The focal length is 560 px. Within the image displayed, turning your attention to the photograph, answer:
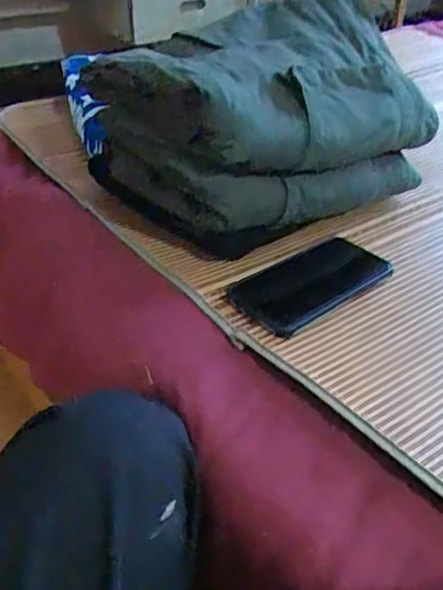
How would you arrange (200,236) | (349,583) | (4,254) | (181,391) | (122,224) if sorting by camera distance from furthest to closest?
1. (4,254)
2. (122,224)
3. (200,236)
4. (181,391)
5. (349,583)

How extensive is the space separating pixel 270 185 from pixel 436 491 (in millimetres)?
290

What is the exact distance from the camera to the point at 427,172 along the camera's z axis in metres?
0.735

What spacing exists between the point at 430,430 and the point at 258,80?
1.045ft

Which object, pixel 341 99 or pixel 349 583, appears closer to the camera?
pixel 349 583

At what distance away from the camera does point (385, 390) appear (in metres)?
0.436

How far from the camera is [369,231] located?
617 mm

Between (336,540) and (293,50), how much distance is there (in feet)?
1.427

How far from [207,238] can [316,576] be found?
311 mm

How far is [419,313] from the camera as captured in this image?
1.679 ft

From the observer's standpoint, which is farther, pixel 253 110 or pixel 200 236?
pixel 200 236

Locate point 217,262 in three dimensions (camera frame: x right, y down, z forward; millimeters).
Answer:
(-4, -32, 560)

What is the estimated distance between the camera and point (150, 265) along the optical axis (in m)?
0.578

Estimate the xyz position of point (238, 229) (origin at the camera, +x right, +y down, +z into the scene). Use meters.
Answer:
(0.016, -0.063, 0.543)

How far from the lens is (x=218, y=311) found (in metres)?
0.502

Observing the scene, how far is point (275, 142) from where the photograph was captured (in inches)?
18.91

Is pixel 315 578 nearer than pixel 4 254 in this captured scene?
Yes

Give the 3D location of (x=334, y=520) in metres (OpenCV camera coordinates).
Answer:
(0.073, 0.145, 0.361)

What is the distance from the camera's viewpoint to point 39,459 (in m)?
0.368

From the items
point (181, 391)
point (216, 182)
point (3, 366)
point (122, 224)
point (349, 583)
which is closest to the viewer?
point (349, 583)

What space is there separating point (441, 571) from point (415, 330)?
21.5 centimetres

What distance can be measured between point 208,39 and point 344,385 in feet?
1.269

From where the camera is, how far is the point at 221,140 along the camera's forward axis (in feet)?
1.488
